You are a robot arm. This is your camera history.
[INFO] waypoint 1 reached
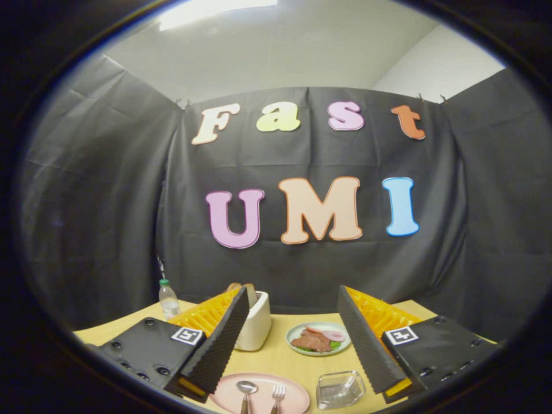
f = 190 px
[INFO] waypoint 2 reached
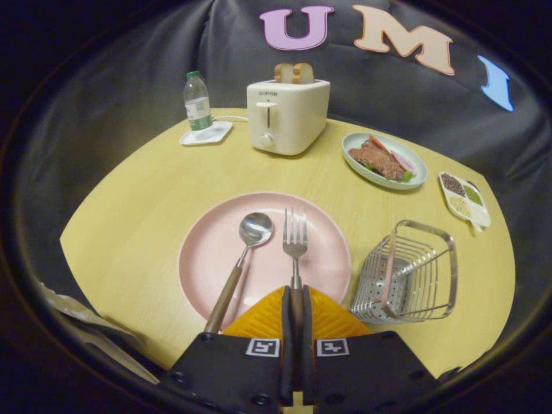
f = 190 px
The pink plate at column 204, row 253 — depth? roughly 0.235 m
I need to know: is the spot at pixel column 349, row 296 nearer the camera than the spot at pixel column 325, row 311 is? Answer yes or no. no
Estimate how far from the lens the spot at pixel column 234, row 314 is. roughly 0.181 m
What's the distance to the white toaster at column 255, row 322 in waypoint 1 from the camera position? roughly 0.398 m
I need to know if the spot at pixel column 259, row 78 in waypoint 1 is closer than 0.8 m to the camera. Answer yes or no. no
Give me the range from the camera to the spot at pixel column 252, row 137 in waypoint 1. roughly 0.904 m
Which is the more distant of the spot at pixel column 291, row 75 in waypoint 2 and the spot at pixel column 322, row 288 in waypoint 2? the spot at pixel column 291, row 75 in waypoint 2
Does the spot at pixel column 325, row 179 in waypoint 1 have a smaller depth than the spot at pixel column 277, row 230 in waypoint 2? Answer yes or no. no
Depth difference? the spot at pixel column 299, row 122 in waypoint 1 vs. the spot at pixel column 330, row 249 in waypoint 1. roughly 0.122 m
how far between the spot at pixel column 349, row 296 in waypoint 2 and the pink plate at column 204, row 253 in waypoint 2 roughly 0.200 m
